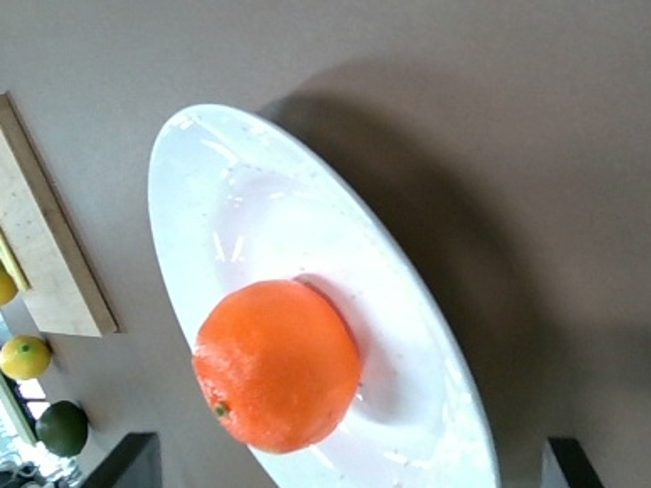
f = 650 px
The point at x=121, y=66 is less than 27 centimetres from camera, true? no
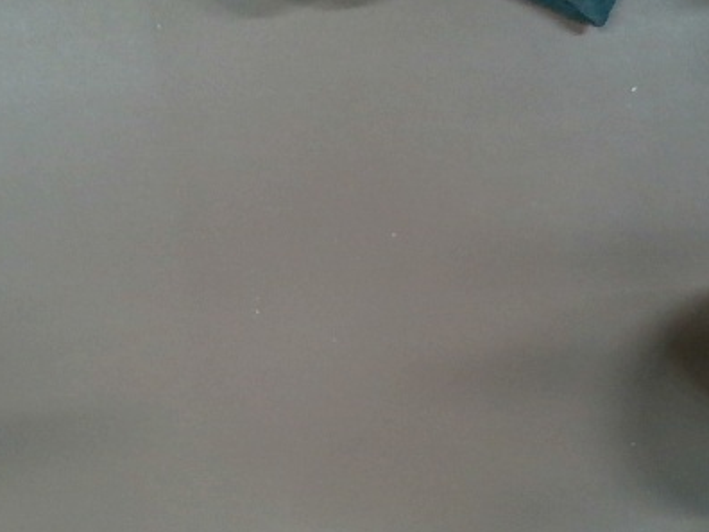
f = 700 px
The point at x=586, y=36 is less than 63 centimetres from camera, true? yes
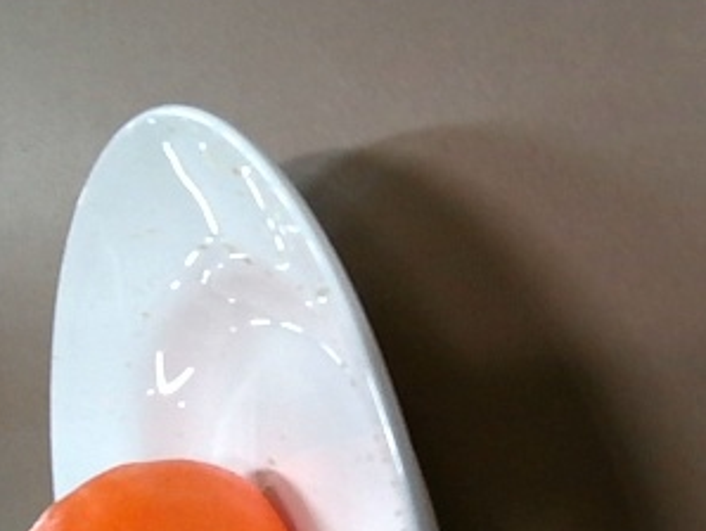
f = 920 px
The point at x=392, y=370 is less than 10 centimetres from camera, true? no
